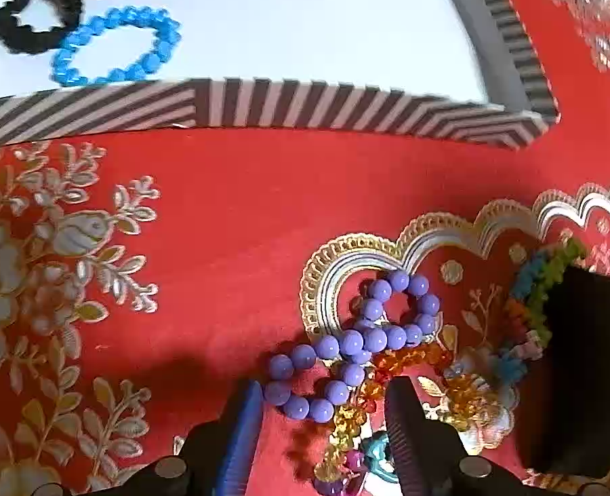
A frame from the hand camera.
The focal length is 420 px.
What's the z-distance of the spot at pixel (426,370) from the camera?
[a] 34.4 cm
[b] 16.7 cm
[b] 16.7 cm
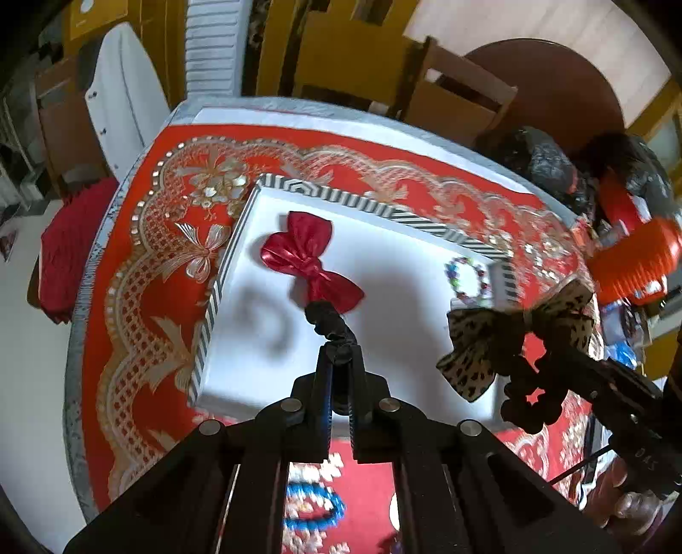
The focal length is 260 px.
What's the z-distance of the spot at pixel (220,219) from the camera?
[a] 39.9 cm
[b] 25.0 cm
[b] 25.0 cm
